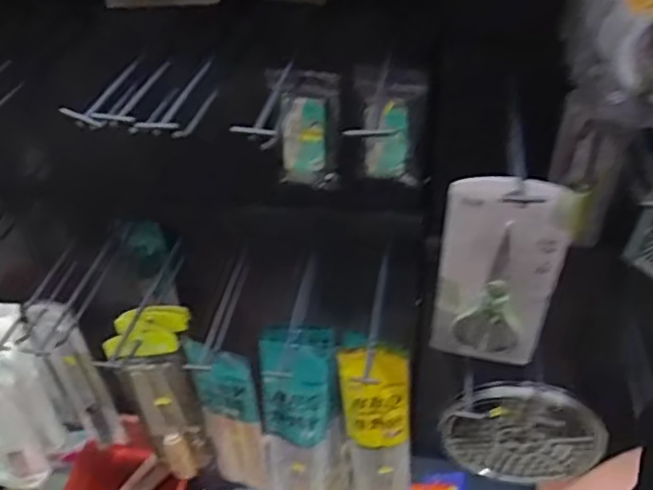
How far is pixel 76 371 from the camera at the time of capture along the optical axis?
1052mm

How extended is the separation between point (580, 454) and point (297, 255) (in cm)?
58.6

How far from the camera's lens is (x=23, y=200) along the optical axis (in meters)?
1.25

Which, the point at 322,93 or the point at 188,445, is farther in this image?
the point at 188,445

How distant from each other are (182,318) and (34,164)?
458mm

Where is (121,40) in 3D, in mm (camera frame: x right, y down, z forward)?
(-286, -285, 891)

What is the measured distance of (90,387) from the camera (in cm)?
109.4

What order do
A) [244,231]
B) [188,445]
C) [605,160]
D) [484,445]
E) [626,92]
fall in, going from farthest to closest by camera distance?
[244,231], [188,445], [484,445], [605,160], [626,92]

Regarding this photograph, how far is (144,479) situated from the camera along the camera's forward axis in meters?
1.43

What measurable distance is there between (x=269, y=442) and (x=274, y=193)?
0.39 m

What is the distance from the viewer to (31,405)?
103.3 cm

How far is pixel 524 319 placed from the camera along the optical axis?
0.76m

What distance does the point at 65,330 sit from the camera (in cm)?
98.8

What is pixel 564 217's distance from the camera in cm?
64.5

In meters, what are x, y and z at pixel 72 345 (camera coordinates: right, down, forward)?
(-0.408, 0.161, 1.027)

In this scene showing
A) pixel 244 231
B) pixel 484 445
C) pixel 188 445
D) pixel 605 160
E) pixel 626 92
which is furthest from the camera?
pixel 244 231

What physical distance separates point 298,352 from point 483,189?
1.240 ft

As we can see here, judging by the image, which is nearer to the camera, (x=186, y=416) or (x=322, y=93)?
(x=322, y=93)

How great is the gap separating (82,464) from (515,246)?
1196mm

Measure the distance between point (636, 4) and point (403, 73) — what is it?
0.32 metres

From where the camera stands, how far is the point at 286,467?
1.04 metres

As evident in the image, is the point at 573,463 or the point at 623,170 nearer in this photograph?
the point at 623,170

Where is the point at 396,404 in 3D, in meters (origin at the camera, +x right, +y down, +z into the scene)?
(0.102, 0.233, 0.933)
